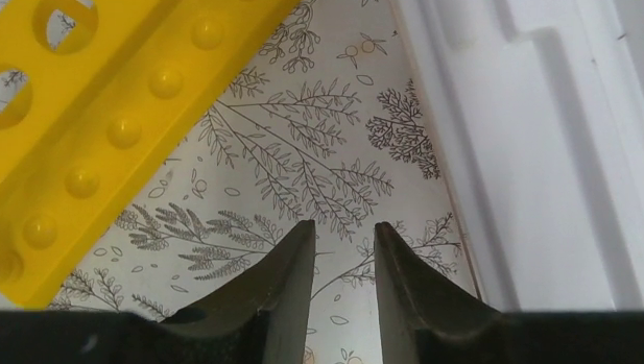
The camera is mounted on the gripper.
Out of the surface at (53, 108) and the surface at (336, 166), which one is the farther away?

The surface at (336, 166), I'd say.

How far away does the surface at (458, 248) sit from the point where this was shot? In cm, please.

I'd say 22.4 cm.

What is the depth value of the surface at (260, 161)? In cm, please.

23.4 cm, roughly.

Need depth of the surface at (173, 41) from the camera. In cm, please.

22.5 cm.

